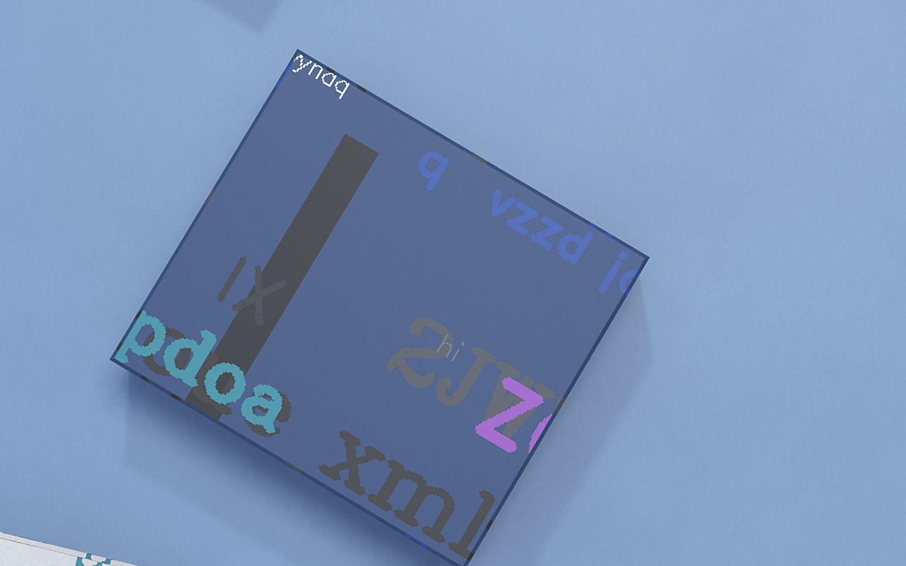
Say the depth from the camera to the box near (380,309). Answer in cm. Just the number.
42.8
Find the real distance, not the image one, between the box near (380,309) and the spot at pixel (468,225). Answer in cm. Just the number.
2.4
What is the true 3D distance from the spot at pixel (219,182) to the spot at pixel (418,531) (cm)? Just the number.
8.0
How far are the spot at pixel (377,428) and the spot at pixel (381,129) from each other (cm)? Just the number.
6.0
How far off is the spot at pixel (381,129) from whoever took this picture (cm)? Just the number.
43.0
